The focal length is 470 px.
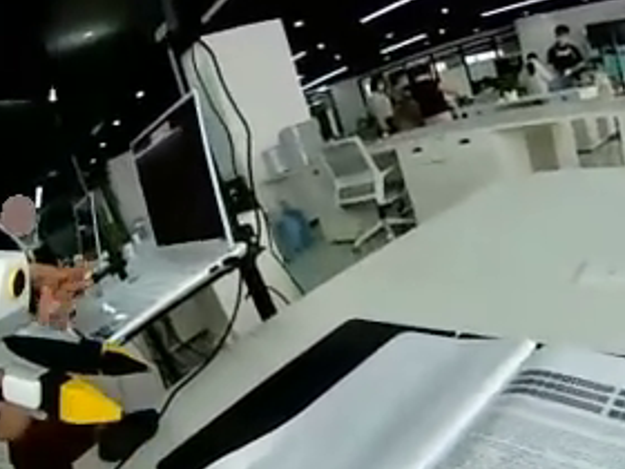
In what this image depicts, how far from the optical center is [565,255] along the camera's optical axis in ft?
1.845

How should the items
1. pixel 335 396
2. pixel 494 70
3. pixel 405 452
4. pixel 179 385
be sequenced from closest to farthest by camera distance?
pixel 405 452, pixel 335 396, pixel 179 385, pixel 494 70

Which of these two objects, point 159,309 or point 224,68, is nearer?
point 159,309

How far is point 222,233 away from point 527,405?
50.1cm

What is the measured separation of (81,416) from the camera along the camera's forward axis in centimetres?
28.8

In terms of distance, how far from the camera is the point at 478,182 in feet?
8.741

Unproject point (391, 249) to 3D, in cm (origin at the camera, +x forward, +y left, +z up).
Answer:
(88.1, -14.9, -2.7)

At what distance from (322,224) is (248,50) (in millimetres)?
2170

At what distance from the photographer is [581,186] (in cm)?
86.7

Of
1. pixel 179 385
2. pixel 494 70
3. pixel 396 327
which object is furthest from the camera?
pixel 494 70

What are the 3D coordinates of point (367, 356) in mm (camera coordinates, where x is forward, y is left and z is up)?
(508, -59, -135)

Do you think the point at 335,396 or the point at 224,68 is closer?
the point at 335,396

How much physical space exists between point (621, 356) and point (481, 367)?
127 millimetres

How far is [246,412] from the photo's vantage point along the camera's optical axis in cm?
49.3

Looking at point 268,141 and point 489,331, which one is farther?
point 268,141

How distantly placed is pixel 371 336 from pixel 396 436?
8.42 inches

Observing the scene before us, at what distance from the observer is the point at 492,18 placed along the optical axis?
5540 mm

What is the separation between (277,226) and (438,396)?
4032 mm

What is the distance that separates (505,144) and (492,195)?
182.5 cm

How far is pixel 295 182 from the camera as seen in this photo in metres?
4.272

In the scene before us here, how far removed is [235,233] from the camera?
69.1 centimetres

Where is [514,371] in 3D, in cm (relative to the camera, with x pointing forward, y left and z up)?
(35.4, -16.7, -11.3)

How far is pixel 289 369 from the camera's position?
555mm
